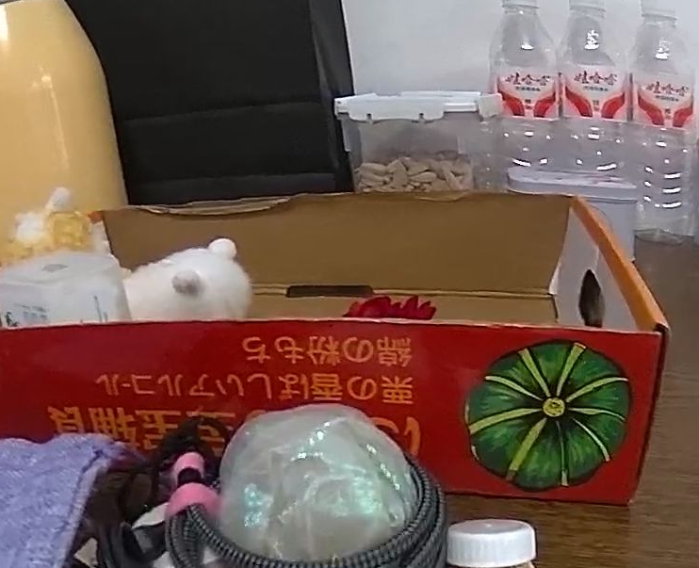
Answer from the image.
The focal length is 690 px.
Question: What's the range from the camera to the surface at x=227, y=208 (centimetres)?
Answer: 47.3 cm

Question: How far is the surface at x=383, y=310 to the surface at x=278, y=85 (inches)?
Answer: 12.7 in

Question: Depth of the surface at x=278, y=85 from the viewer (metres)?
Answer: 0.584 m

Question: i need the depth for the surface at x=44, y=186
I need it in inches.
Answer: 20.3 in

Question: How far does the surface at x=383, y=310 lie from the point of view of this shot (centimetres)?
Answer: 32.9 cm

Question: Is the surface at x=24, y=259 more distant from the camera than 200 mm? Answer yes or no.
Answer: Yes

